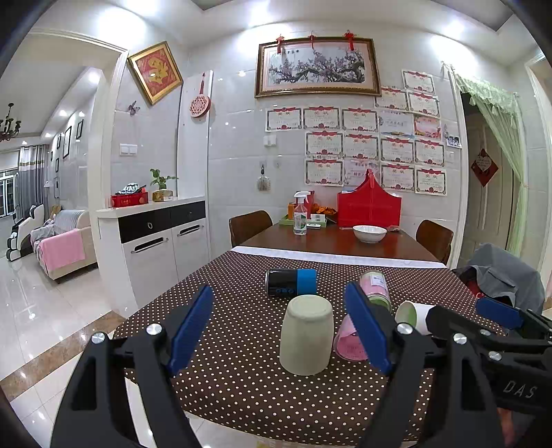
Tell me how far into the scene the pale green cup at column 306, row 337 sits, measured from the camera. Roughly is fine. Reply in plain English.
Looks like 245 mm.
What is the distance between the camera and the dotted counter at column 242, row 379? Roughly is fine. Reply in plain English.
I'd say 246 mm.
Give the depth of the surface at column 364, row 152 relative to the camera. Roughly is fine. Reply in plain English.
1355 mm.
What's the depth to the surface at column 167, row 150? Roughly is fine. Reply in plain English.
It's about 1628 mm away.
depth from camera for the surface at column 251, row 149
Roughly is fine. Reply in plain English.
I'd say 1586 mm.
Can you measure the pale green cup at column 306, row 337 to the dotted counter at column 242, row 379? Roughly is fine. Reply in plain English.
Somewhere around 117 mm.
